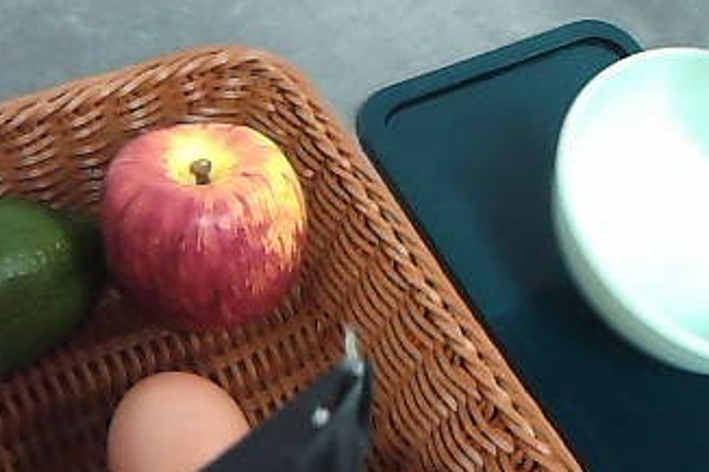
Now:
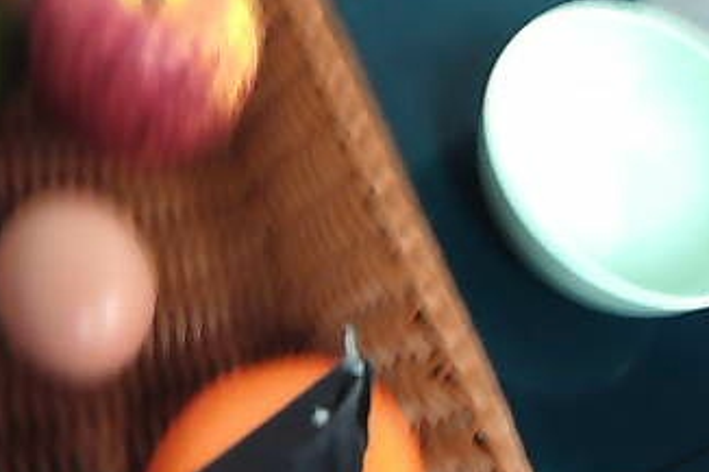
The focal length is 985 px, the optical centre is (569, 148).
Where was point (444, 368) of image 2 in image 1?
[529, 458]
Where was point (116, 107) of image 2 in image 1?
[189, 281]
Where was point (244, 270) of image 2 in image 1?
hidden
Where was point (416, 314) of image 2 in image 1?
[493, 410]
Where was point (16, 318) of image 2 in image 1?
out of view
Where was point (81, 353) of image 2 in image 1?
out of view
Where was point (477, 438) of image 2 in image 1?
out of view
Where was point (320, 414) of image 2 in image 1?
on the gripper
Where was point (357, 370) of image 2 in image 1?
on the gripper
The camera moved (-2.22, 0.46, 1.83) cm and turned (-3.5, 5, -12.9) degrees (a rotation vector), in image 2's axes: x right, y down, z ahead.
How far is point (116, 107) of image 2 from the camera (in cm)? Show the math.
Same point in image 1: (189, 281)
Lens distortion: small
Corrected for the turn = (189, 281) rotated by (3.5, -5, 12.9) degrees = (75, 124)
Shift in x = 75 − 116 = -41 px
Pixels from centre = 75 − 569 = -494 px
Depth = (focal length × move right − pixels from centre × move ahead) / shift = (985 × (-2.22) − (-494) × 1.83) / (-41) = (-2186.7 − (-904.02)) / (-41) = -1282.68 / (-41) = 31.3 cm
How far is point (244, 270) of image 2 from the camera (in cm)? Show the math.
Same point in image 1: hidden, so can't triangulate
Depth by eye ≈ 35.4 cm
